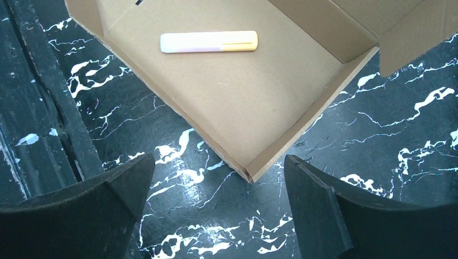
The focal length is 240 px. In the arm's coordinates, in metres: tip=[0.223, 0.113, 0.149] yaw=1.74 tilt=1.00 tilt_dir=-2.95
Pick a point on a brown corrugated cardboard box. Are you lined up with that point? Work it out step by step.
Brown corrugated cardboard box: at (250, 97)
Where the gripper would land if lowered straight down: (222, 160)
Gap right in the image ≈ 0.031 m
Gap up in the image ≈ 0.077 m
Image right, in the arm's axes = (cos(yaw), sin(yaw)) = (cos(1.74), sin(1.74)) = (-0.168, 0.986)
Image up, in the arm's axes = (-sin(yaw), cos(yaw)) = (-0.986, -0.168)
Move = gap right · image right + gap up · image up = 0.031 · (-0.168, 0.986) + 0.077 · (-0.986, -0.168) = (-0.081, 0.018) m
Target = tip + move = (0.223, 0.113) + (-0.081, 0.018) = (0.142, 0.131) m
Distance to move = √((-0.081)² + 0.018²) = 0.083 m
Lined up (within 0.02 m)? 0.083 ≥ 0.02, so no
